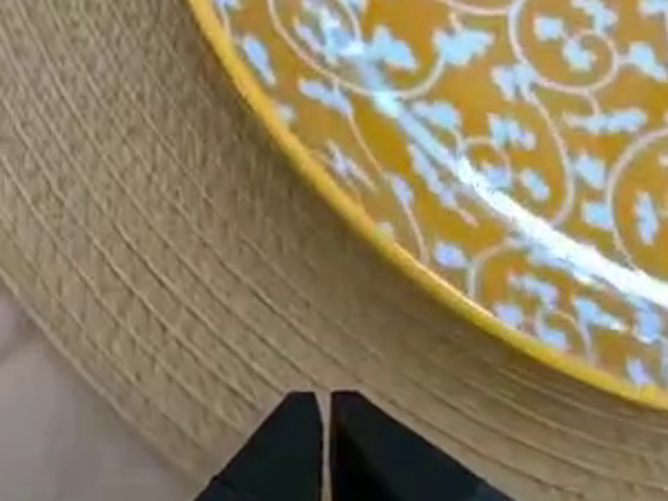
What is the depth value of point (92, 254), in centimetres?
11.7 centimetres

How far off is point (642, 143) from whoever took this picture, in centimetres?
16.4 centimetres

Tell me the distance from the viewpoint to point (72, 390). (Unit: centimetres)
11.0 centimetres

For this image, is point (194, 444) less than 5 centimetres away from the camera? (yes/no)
No

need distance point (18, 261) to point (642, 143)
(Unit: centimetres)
12.9 centimetres

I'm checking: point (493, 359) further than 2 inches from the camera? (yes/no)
Yes

